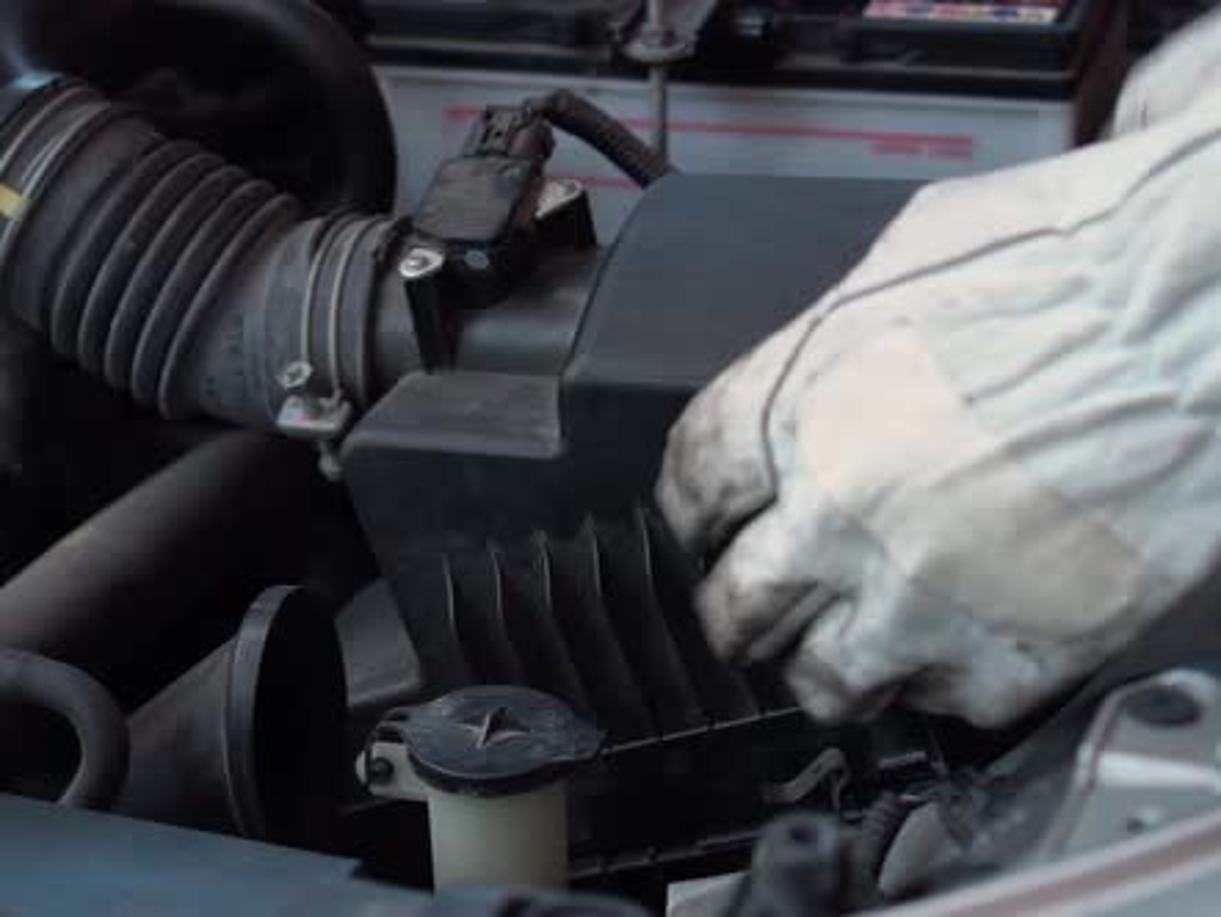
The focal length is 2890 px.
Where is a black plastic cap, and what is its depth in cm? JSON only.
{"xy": [493, 741], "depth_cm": 74.1}
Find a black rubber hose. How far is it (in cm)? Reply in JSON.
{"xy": [131, 584], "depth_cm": 100.5}
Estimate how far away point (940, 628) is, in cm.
70.7
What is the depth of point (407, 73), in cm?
118.3
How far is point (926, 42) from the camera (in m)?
1.114
